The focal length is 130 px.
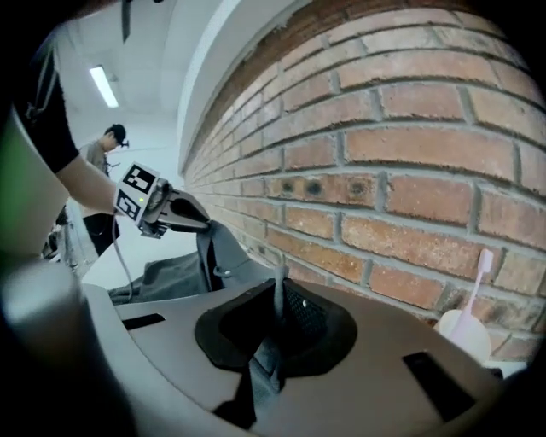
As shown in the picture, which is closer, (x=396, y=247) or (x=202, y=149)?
(x=396, y=247)

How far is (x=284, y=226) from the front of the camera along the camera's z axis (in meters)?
0.281

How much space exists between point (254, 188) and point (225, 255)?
7.82 inches

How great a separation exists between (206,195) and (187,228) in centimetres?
69.6

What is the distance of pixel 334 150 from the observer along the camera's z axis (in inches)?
6.72

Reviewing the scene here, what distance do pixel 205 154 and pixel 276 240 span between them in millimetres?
780

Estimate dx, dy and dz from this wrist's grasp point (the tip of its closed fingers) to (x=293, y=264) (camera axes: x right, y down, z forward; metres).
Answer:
(0.037, 0.053, 0.175)

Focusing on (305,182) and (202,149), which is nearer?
(305,182)

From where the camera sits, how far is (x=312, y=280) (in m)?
0.244

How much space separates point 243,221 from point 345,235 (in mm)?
332

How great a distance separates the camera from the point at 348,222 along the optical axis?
0.583 feet

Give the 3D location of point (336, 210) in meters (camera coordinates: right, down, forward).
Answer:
(0.087, -0.011, 0.188)

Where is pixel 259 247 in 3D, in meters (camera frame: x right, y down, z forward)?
(-0.060, 0.088, 0.377)

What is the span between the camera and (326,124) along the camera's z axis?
6.65 inches

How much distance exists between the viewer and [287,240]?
11.11 inches

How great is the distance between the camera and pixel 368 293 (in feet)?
0.531

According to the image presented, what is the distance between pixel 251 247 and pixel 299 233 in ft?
0.743

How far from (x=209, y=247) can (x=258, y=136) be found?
284 mm

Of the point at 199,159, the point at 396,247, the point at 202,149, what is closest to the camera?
the point at 396,247

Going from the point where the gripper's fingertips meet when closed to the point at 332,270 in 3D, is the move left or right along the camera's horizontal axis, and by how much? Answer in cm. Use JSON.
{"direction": "right", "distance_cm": 9.9}

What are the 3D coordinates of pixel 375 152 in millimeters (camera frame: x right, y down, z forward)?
(122, -83, 131)

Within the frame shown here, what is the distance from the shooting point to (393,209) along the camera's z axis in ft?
0.423

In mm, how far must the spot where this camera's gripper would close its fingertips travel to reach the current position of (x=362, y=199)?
151

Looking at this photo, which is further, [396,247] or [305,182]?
[305,182]

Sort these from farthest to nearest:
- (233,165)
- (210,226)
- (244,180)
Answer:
1. (233,165)
2. (244,180)
3. (210,226)

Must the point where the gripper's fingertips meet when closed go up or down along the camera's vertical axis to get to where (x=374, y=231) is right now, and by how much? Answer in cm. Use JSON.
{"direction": "up", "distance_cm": 3.4}

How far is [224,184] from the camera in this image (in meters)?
0.511
